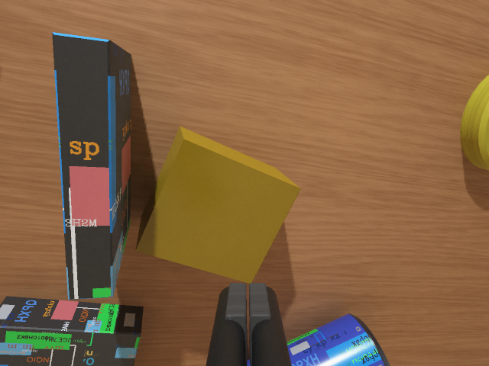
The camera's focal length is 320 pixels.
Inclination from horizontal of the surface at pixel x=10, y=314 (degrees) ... 90°
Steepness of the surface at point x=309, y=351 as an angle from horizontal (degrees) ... 87°
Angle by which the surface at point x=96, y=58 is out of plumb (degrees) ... 90°
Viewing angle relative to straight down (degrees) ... 22°
